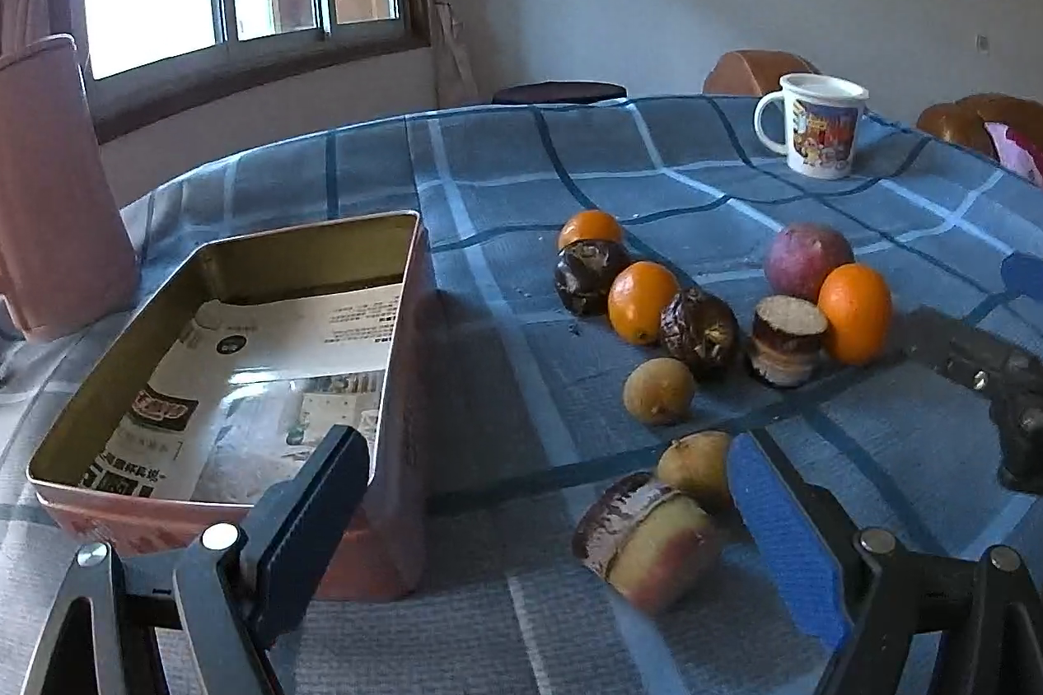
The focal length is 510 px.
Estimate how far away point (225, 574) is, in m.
0.06
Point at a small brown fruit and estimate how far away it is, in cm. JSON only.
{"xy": [657, 393], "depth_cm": 18.1}
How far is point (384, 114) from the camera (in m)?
2.00
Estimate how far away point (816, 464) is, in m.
0.16
